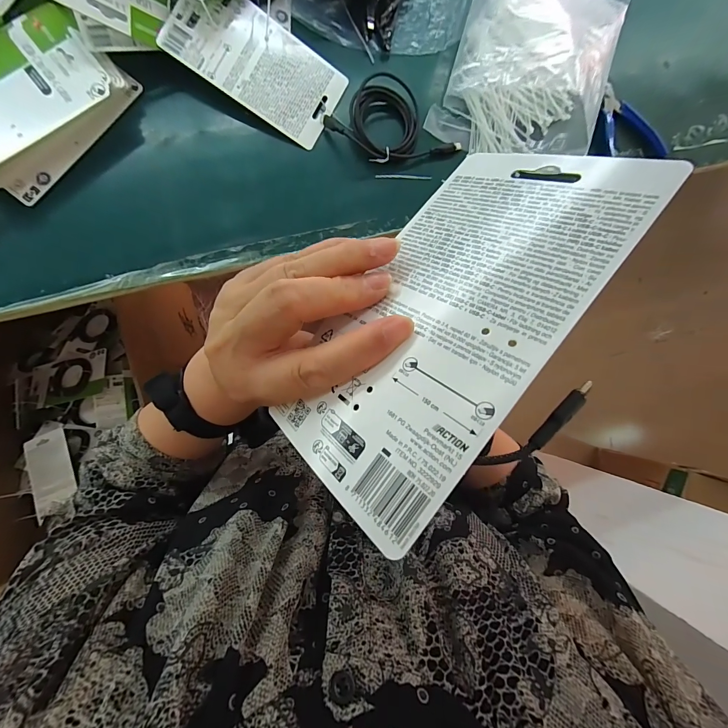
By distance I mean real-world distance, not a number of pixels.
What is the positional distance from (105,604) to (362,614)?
14.2 cm

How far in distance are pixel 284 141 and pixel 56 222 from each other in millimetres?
267

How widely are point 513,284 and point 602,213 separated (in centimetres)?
4.3

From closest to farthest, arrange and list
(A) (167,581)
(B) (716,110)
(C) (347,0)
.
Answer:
1. (A) (167,581)
2. (C) (347,0)
3. (B) (716,110)

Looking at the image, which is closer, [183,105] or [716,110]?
[183,105]

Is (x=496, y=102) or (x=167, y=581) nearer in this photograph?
(x=167, y=581)

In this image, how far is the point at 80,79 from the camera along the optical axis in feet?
1.121

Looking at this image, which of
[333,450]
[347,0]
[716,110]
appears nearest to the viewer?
[333,450]

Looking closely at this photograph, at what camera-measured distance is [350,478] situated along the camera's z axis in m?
0.129

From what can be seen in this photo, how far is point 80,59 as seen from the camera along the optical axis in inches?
13.46

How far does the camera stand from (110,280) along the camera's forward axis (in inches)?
14.31

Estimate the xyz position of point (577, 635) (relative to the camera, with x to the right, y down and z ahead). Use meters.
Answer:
(0.129, 0.164, 0.203)

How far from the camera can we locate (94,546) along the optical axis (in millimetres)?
224

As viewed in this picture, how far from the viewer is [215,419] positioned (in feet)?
0.801

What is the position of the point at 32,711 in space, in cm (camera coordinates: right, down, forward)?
(-14.0, 14.7, 14.2)

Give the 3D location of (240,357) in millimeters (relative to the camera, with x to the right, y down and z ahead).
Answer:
(-56, -3, 152)

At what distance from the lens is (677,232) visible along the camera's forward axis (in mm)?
1761

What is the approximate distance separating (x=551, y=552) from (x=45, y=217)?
589 mm

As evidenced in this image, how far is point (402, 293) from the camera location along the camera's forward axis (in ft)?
0.516

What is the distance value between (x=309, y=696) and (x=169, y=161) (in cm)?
48.1

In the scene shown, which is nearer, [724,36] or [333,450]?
[333,450]

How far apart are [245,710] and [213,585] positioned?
57mm

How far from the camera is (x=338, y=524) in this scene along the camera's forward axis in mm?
243
